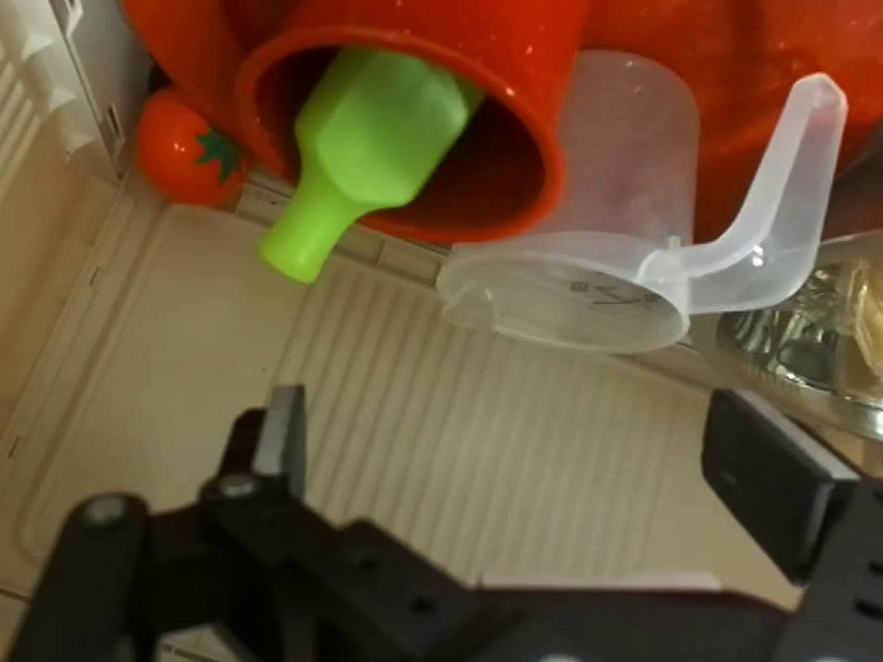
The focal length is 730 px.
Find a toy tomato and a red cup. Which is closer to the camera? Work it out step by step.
Toy tomato: at (190, 150), depth ≈ 34.1 cm
Red cup: at (469, 29), depth ≈ 15.4 cm
Compare the depths: 15.4 < 34.1
Answer: red cup
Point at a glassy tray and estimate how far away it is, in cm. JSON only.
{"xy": [878, 335], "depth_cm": 23.4}
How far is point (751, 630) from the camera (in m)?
0.089
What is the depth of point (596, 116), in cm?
22.9
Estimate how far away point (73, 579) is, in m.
0.092
